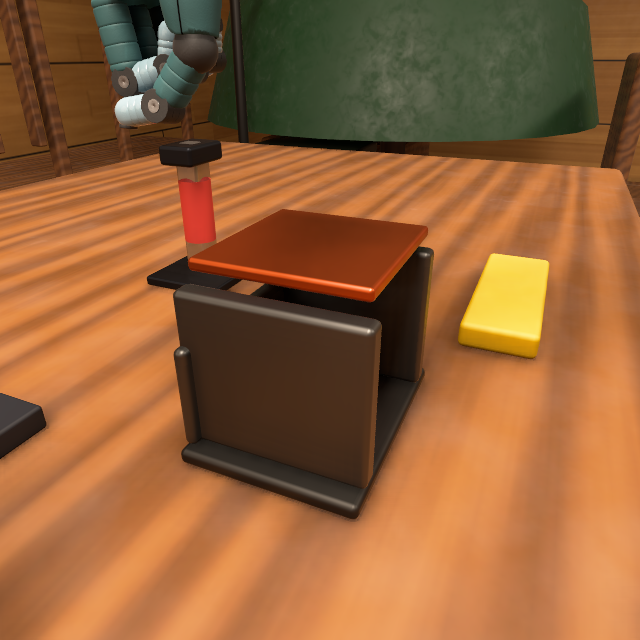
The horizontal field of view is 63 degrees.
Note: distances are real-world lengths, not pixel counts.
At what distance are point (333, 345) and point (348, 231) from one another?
0.07 meters

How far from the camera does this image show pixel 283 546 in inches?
8.08

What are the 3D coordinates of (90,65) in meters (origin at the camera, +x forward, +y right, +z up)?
(2.705, -1.201, 1.332)

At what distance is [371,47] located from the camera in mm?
1603

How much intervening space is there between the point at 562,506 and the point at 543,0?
6.240 ft

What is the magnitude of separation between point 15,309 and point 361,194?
1.538ft

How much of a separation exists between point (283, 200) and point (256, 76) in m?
1.33

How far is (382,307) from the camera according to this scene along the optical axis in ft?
0.92

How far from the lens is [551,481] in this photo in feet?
0.78

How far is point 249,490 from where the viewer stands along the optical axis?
0.760 ft

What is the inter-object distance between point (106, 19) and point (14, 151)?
264.2 cm

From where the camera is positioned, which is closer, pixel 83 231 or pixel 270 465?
pixel 270 465

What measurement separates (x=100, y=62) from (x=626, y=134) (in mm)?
2561

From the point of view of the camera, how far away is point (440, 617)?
0.18 m

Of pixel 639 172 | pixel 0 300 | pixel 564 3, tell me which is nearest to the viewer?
pixel 0 300

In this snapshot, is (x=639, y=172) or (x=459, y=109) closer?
(x=459, y=109)

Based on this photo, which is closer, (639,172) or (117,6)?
(117,6)

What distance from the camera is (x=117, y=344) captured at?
13.73 inches

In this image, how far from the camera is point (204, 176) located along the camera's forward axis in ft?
1.35

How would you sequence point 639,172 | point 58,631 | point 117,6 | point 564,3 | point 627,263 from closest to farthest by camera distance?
point 58,631, point 117,6, point 627,263, point 564,3, point 639,172

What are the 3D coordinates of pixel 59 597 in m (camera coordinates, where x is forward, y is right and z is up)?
(0.186, -0.094, -0.100)

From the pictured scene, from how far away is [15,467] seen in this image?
0.24 meters

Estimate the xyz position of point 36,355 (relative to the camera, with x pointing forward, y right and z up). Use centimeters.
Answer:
(33.6, -18.4, -2.3)
